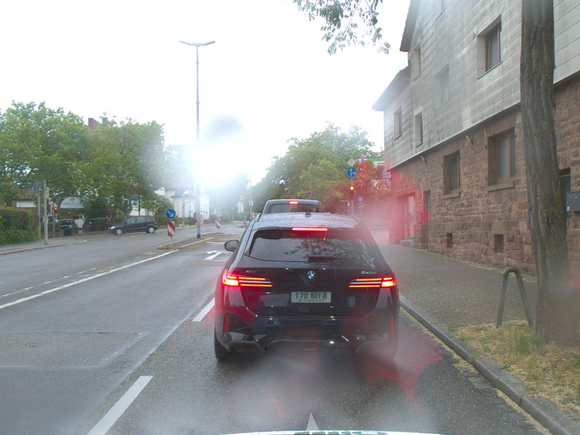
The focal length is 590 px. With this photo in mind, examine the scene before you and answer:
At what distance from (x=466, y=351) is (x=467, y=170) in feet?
39.1

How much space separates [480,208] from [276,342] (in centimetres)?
1191

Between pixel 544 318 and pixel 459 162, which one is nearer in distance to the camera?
pixel 544 318

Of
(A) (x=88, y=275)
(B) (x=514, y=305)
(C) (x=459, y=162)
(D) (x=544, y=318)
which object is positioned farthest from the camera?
(C) (x=459, y=162)

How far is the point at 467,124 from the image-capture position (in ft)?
52.1

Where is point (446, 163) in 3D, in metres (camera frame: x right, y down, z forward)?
(5.12, -1.67, 18.94)

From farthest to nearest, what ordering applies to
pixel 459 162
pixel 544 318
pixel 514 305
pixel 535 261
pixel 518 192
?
pixel 459 162 → pixel 518 192 → pixel 535 261 → pixel 514 305 → pixel 544 318

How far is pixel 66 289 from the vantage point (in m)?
11.8

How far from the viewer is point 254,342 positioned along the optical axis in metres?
5.26

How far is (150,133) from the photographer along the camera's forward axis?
192ft

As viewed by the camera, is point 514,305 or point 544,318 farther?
point 514,305

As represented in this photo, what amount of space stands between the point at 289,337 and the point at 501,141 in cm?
1152

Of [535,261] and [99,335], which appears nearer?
[99,335]

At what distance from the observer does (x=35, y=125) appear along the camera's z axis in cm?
5842

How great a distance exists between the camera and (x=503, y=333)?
658cm

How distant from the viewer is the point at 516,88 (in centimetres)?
1267

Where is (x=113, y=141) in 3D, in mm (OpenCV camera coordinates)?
(-17081, -7030, 57360)

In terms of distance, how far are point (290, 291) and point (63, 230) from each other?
187 feet

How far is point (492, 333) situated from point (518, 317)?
0.96 meters

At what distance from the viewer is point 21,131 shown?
54.8 meters

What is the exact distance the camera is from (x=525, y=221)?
12.7 metres

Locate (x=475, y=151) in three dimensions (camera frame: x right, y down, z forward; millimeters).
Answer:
(5169, -1758, 16171)

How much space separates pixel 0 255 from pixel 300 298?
2264 cm
